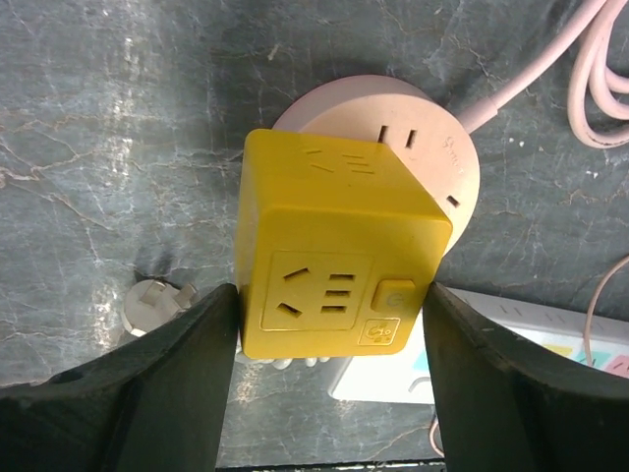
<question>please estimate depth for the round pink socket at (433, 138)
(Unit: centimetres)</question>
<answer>The round pink socket at (433, 138) sits about 17.4 centimetres away.</answer>
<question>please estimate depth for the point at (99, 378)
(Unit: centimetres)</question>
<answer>The point at (99, 378) sits about 7.1 centimetres away.</answer>
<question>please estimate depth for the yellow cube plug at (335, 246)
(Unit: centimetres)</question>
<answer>The yellow cube plug at (335, 246) sits about 11.7 centimetres away.</answer>
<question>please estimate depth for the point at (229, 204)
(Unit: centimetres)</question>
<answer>The point at (229, 204) sits about 20.5 centimetres away.</answer>
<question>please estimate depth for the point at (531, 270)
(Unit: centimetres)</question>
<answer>The point at (531, 270) sits about 27.3 centimetres away.</answer>
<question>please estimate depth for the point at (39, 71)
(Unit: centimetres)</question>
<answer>The point at (39, 71) sits about 16.1 centimetres away.</answer>
